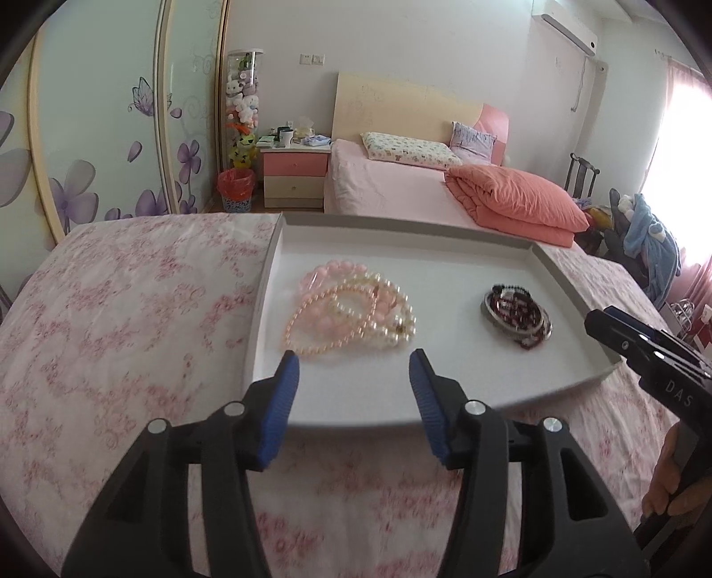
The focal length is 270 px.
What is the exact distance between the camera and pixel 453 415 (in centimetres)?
7.3

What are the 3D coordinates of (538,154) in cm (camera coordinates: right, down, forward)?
(187.2, -137.9, 206.5)

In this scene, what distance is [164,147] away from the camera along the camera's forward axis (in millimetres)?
980

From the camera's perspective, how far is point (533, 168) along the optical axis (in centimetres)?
216.2

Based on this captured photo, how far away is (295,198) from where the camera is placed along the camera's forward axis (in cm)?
184.3

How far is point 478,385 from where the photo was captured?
18.2cm

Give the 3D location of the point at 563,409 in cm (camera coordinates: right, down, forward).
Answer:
(17.8, 10.2, 16.6)

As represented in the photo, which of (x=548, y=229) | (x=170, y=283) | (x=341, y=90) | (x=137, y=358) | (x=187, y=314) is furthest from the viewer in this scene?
(x=341, y=90)

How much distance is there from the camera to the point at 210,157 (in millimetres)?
1638

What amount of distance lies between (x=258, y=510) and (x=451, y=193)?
1.516 meters

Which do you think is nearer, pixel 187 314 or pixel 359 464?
pixel 359 464

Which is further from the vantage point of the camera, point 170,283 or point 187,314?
point 170,283

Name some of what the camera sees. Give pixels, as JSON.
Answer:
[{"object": "shallow white tray", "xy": [470, 389]}, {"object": "floral bedspread", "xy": [111, 311]}]

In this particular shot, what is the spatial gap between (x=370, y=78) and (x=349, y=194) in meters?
1.186

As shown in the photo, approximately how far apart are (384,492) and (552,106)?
314.7 centimetres

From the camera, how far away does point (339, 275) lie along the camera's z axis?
0.786 feet

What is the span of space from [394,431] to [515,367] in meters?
0.131

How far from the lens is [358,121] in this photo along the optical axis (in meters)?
1.751
